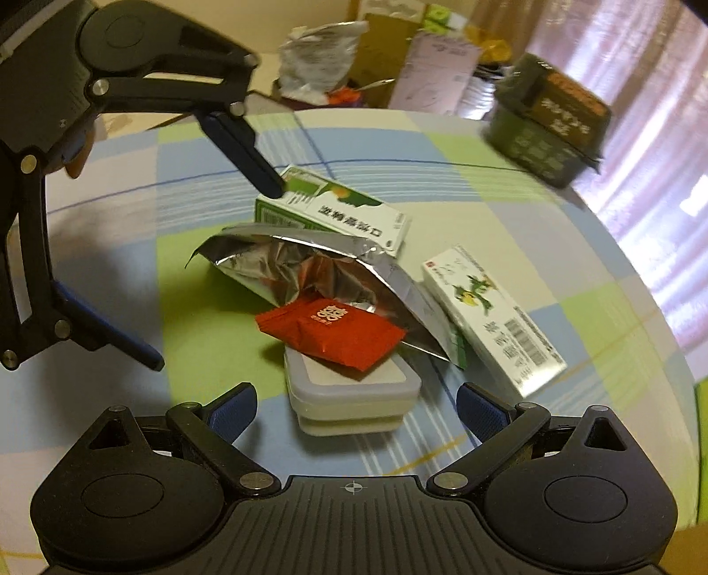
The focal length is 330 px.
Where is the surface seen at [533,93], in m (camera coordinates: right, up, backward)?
(0.250, 0.290, -0.333)

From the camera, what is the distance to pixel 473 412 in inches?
4.57

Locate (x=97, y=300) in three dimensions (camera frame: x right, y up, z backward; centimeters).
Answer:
(-17.0, 0.4, -17.5)

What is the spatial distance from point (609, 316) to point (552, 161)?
247 millimetres

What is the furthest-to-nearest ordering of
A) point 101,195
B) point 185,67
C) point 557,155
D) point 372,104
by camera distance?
point 372,104, point 557,155, point 101,195, point 185,67

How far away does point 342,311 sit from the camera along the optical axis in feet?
0.551

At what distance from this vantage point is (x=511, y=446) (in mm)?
67

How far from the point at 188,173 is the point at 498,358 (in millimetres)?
287

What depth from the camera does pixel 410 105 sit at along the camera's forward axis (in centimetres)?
100.9

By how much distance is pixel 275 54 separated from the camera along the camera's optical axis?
1.228m

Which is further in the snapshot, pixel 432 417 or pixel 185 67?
pixel 432 417

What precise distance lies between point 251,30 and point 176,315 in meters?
1.603

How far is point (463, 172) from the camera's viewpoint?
366 mm

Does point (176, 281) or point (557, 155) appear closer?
point (176, 281)

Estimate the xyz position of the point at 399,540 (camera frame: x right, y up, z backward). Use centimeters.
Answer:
(0.7, -3.5, -4.0)

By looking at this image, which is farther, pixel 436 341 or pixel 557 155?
pixel 557 155

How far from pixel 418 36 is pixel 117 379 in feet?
3.621

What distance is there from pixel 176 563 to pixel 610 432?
0.096 m

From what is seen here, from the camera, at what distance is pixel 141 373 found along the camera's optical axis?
0.161 meters

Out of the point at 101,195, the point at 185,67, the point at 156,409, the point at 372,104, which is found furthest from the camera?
the point at 372,104

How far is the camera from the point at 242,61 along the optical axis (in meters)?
0.119

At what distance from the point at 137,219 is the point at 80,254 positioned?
55mm

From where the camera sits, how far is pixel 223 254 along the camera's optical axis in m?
0.177
